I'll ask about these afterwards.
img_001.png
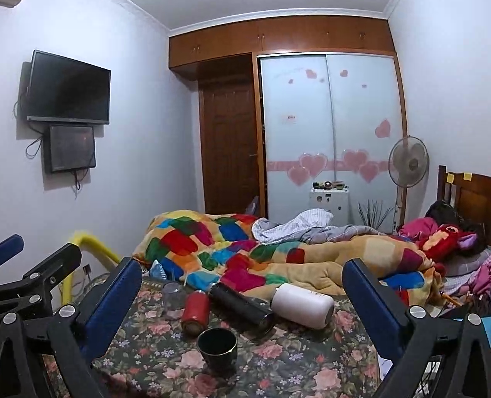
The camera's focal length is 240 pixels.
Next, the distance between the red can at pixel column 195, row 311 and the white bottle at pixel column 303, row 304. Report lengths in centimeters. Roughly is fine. 24cm
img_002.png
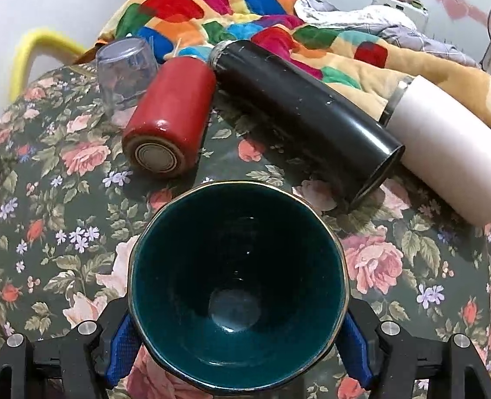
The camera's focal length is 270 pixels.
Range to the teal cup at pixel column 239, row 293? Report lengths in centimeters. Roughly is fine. 13cm
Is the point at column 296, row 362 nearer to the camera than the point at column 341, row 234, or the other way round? the point at column 296, row 362
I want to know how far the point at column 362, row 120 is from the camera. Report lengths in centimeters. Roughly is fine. 17cm
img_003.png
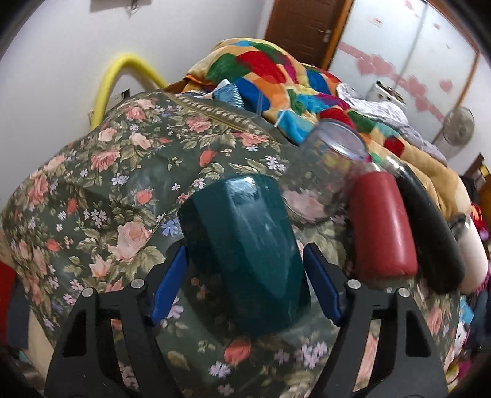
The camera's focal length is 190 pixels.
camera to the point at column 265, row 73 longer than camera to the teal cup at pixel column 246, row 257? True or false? true
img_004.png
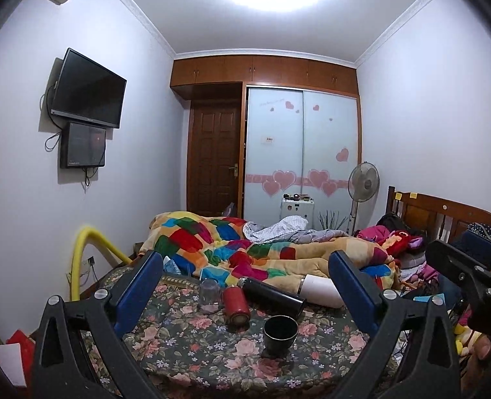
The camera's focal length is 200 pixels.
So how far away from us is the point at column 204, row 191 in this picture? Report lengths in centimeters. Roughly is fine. 300cm
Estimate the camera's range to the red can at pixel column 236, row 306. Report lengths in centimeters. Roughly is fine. 43cm
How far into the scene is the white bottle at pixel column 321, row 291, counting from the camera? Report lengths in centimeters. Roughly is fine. 47cm
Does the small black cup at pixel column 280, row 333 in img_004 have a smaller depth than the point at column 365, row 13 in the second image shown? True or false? true
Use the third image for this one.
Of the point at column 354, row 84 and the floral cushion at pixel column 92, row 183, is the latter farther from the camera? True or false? false
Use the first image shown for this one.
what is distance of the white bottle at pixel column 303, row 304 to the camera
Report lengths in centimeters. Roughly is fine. 46cm
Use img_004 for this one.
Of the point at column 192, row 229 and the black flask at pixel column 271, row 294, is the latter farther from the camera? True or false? false
